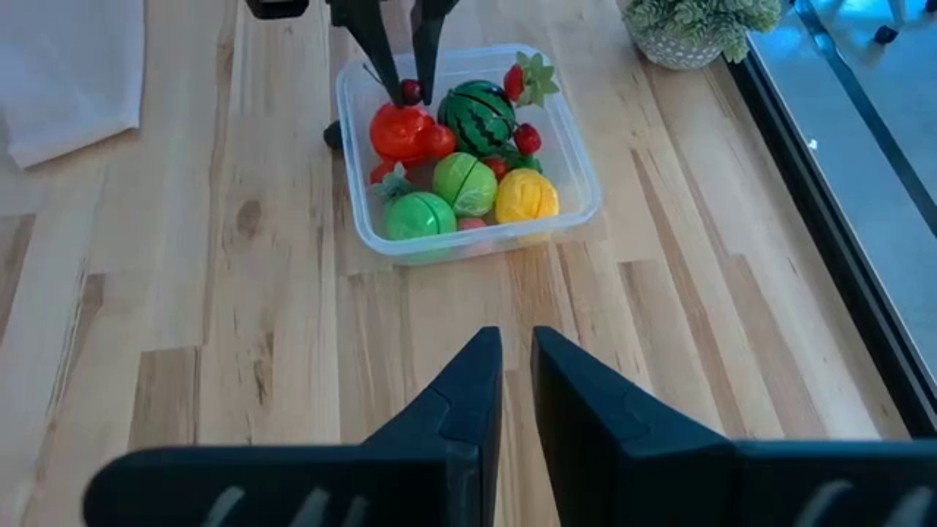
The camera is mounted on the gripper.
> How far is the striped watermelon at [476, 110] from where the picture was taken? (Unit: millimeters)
380 mm.
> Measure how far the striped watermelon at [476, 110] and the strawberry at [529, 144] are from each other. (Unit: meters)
0.054 m.
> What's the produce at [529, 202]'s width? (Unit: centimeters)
4.7 cm.
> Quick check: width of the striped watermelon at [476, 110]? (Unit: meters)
0.052 m.
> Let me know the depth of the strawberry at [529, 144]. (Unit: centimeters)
40.0 cm.
